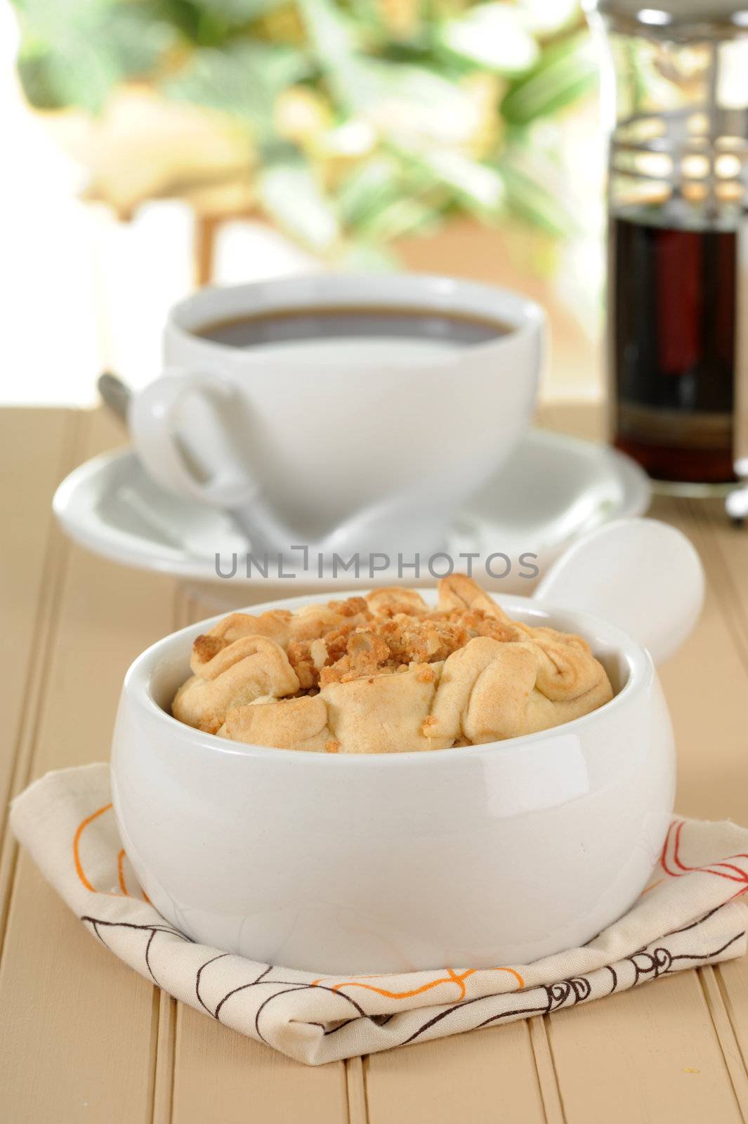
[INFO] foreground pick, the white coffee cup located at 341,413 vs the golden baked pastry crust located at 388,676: the golden baked pastry crust
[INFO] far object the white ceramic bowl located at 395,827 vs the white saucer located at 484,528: the white saucer
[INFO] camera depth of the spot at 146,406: 62.1 cm
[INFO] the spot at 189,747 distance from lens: 44.3 cm
